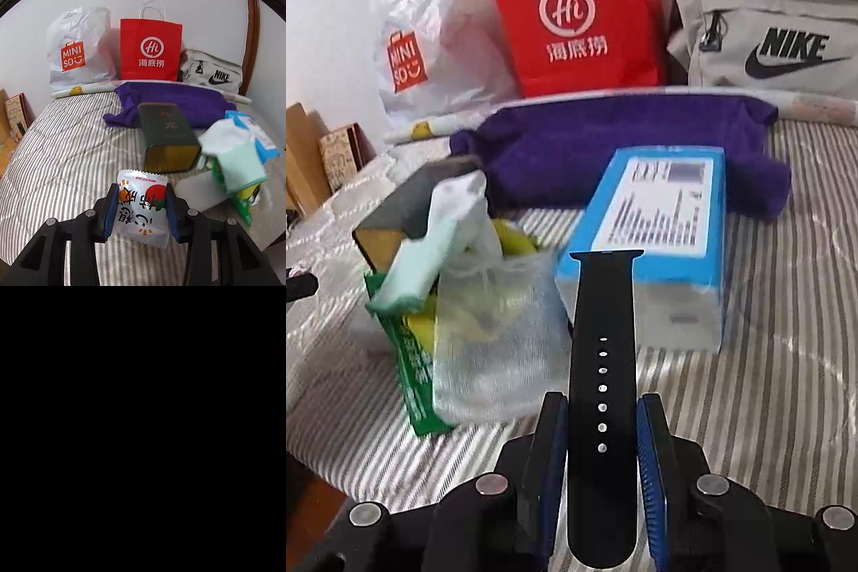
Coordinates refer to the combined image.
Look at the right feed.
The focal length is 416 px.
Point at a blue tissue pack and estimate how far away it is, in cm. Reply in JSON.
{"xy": [661, 232], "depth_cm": 23.4}
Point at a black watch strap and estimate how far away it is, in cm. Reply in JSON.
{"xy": [602, 380], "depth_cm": 12.8}
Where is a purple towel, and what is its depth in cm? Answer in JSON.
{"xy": [582, 135], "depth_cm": 49.6}
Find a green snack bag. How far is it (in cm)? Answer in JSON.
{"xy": [413, 368], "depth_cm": 24.2}
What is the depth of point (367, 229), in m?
0.311
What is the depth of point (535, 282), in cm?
25.4
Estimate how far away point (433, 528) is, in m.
0.061
